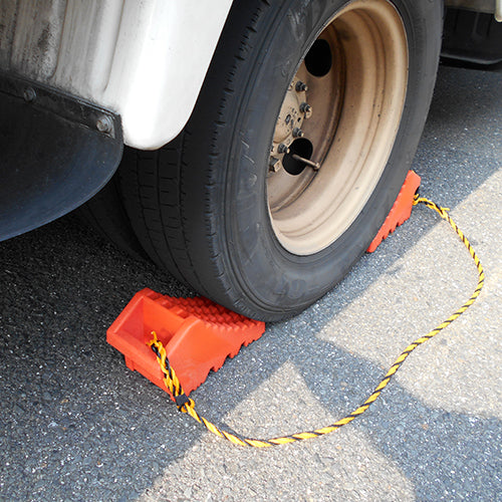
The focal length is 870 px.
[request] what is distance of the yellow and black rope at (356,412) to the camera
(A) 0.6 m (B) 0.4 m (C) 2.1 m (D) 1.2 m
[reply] (C)
